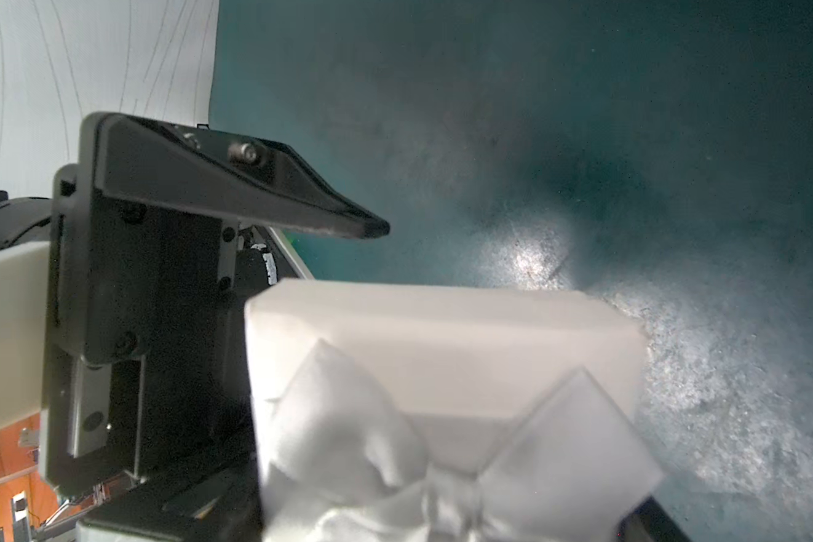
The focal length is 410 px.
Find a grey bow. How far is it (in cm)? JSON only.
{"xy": [424, 533], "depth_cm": 6.9}
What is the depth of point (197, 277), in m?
0.141
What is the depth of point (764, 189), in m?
0.164
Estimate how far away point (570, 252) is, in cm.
22.4
